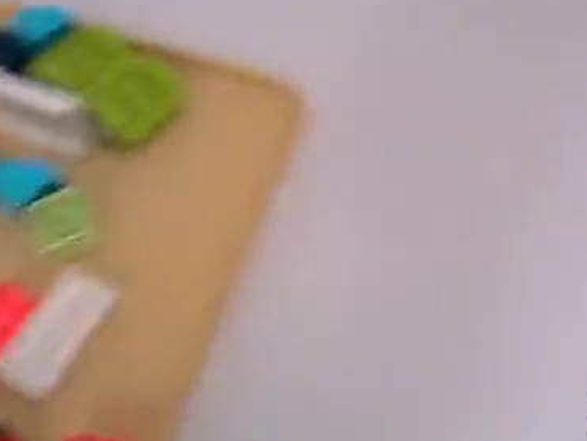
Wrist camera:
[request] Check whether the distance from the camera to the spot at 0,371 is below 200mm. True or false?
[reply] false
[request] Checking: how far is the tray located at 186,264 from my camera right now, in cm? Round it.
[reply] 36cm
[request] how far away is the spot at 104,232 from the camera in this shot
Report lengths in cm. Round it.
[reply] 37cm
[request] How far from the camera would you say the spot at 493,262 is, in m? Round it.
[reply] 0.36m
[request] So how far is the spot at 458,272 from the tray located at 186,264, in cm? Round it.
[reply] 16cm
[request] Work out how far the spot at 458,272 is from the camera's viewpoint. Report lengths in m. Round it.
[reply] 0.36m
